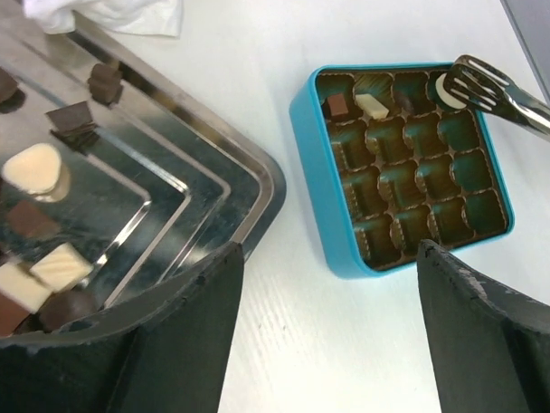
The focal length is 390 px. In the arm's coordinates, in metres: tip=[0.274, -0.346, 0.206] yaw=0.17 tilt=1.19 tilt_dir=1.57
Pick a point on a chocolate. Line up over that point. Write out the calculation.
Chocolate: at (71, 304)
Going straight down, the gripper lands at: (236, 281)
Offset right in the image ≈ -0.111 m
Offset up in the image ≈ -0.019 m
Image right, in the arm's axes = (cos(yaw), sin(yaw)) = (cos(0.17), sin(0.17)) = (0.986, 0.169)
Image up, in the arm's axes = (-sin(yaw), cos(yaw)) = (-0.169, 0.986)
Move = offset right × image right + offset up × image up = -0.111 × (0.986, 0.169) + (-0.019) × (-0.169, 0.986) = (-0.106, -0.037) m
New position = tip + move = (0.274, -0.346) + (-0.106, -0.037) = (0.168, -0.383) m
Length of the move = √((-0.106)² + (-0.037)²) = 0.112 m
Already lined up (within 0.02 m)? 0.112 ≥ 0.02, so no
